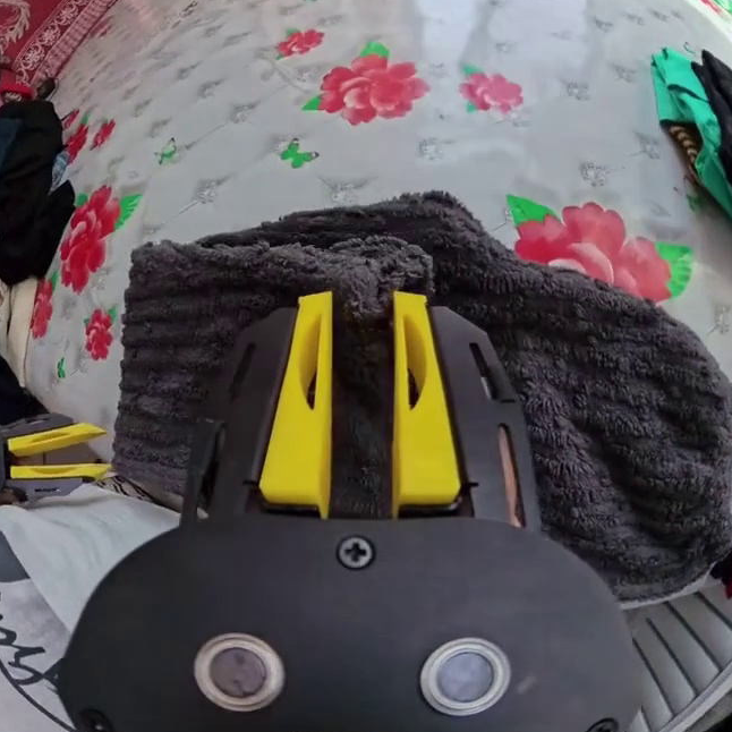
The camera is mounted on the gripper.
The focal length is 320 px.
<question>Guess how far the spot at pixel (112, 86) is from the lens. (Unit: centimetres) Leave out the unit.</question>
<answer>44.1</answer>
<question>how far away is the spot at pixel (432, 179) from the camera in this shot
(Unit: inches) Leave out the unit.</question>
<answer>12.4</answer>
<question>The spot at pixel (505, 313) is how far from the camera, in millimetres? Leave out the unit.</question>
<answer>252</answer>
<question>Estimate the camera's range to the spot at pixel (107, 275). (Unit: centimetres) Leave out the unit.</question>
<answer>40.2</answer>
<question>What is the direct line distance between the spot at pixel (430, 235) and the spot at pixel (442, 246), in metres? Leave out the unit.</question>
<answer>0.015</answer>
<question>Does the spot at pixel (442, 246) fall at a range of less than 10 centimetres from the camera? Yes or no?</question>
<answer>No</answer>
